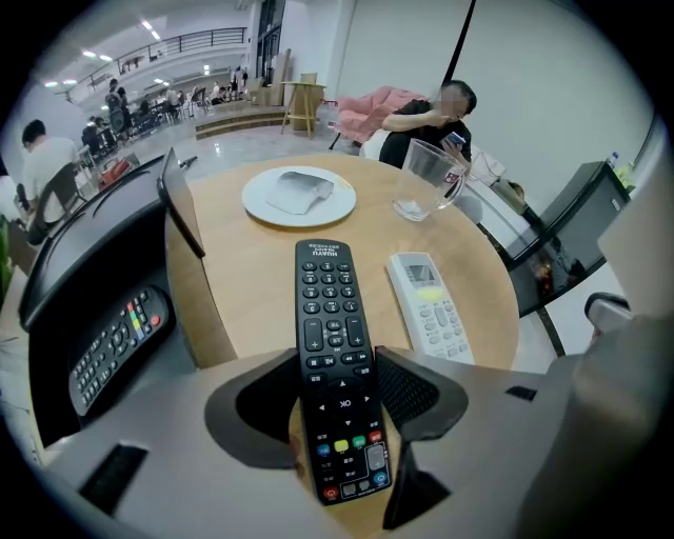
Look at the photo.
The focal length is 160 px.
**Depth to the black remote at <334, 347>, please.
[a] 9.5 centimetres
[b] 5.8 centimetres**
[a] 9.5 centimetres

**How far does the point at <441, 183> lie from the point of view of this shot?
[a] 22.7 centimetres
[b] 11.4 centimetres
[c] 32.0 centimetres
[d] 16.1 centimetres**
[d] 16.1 centimetres

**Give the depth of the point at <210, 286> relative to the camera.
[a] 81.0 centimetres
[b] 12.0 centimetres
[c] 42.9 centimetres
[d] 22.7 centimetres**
[b] 12.0 centimetres

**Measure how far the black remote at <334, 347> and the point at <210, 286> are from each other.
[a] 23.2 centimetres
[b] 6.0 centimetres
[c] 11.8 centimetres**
[c] 11.8 centimetres

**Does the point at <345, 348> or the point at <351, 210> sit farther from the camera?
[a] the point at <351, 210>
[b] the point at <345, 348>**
[a] the point at <351, 210>

